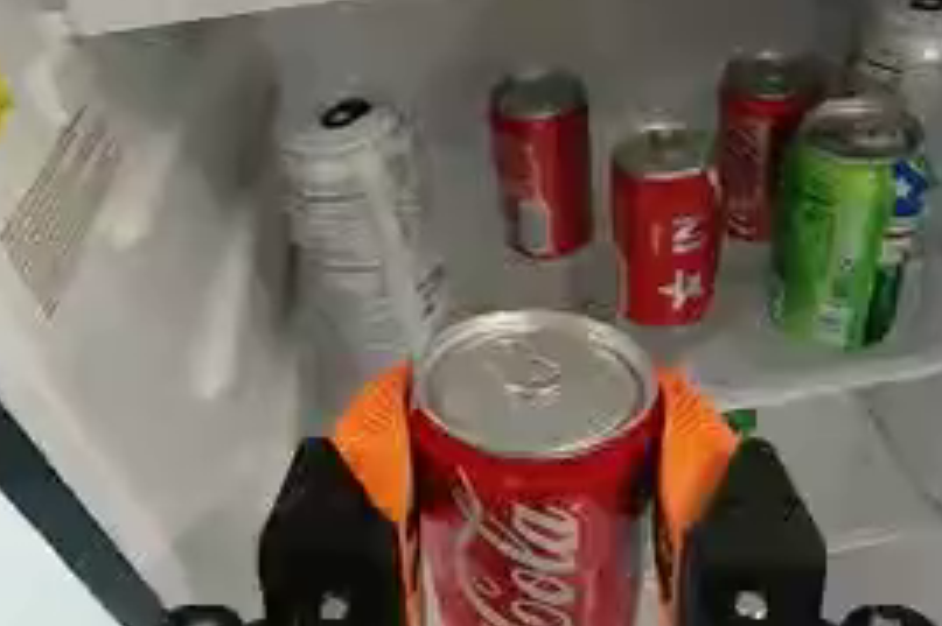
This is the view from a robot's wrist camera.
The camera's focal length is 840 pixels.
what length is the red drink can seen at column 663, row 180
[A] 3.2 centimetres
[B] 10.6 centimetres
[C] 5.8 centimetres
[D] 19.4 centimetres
[B]
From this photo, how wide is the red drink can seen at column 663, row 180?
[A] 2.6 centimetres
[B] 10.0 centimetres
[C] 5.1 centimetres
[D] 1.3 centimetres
[C]
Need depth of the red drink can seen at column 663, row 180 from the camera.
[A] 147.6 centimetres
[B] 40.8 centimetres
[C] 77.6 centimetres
[B]
